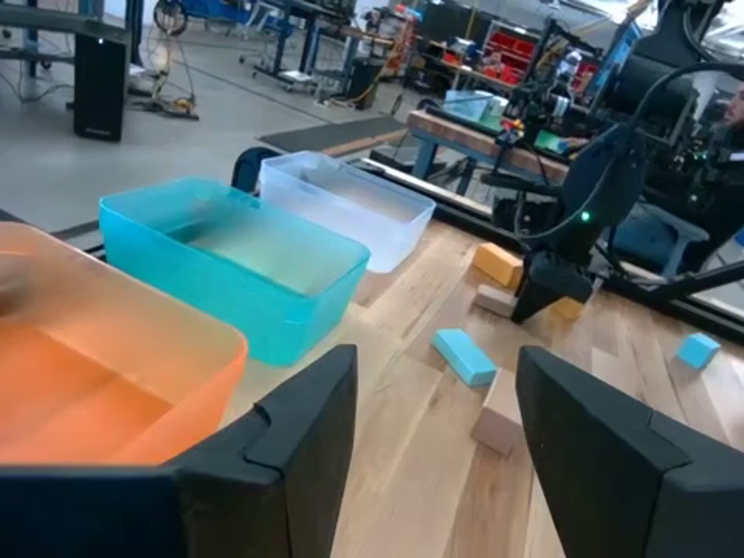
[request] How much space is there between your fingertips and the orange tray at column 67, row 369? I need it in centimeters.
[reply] 29.1
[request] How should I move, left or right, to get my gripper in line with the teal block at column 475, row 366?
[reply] right
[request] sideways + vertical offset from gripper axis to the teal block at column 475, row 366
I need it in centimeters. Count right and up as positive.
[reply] 5.1, -15.3
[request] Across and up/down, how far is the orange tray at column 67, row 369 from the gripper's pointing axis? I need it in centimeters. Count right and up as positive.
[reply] -21.4, -9.8
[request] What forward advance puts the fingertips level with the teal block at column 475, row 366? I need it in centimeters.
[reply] 27.6
